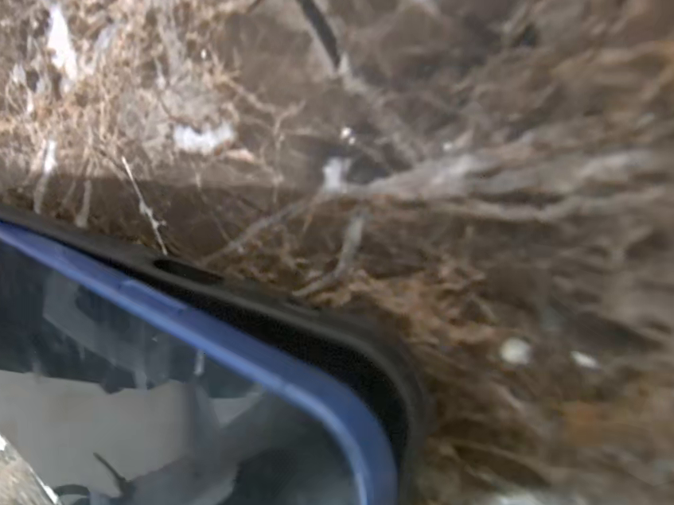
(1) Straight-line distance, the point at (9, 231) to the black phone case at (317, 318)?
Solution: 80 millimeters.
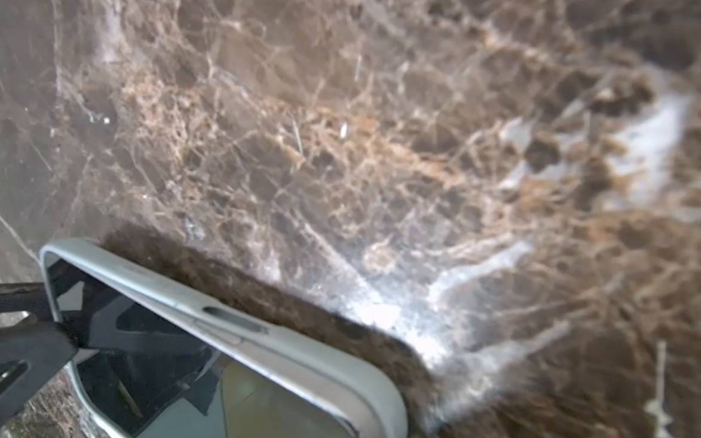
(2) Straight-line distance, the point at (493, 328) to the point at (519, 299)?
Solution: 8 millimeters.
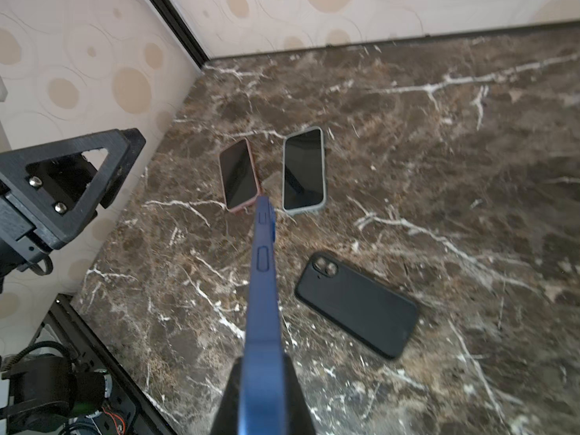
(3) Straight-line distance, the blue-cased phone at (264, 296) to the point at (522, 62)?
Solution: 513 millimeters.
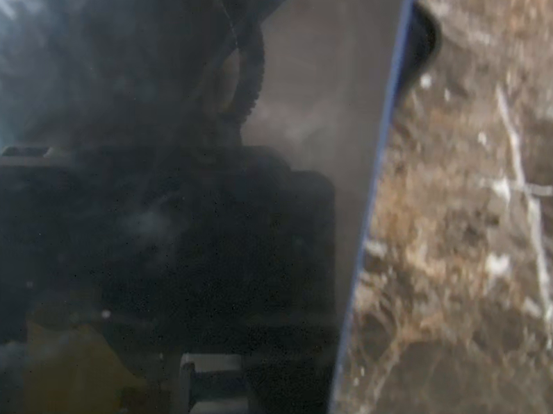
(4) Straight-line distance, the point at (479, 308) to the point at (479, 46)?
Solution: 93 millimeters.
